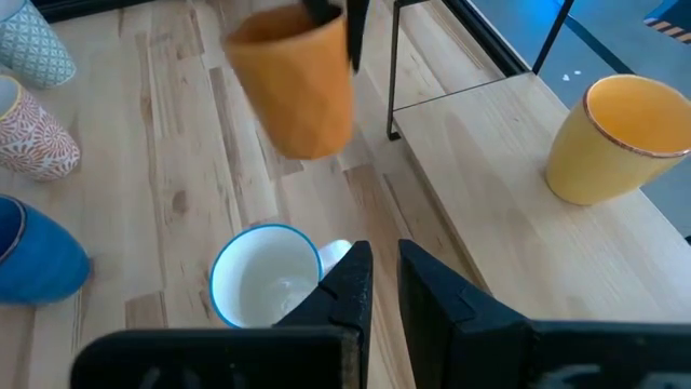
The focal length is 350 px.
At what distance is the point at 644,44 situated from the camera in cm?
176.3

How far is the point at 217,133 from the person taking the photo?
1.540 ft

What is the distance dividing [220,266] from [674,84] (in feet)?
7.143

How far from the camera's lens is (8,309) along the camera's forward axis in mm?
361

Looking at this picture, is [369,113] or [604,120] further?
[369,113]

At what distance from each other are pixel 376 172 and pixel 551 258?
0.208 metres

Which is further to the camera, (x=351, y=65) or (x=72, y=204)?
(x=72, y=204)

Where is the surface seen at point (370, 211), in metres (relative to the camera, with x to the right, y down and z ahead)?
(0.022, 0.019, 0.405)

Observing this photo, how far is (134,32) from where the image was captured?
583mm

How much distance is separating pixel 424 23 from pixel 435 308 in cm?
59.6

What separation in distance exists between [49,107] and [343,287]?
2.068 feet

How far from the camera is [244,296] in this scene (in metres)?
0.309

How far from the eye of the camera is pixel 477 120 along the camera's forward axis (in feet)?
1.336

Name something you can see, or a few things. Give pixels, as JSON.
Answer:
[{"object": "black frame post", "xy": [393, 65]}]

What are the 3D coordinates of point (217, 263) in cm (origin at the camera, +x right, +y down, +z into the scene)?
(-10.3, 5.2, 26.8)

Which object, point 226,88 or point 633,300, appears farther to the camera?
point 226,88

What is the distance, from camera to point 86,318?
35.4 cm

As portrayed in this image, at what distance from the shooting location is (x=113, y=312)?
356mm
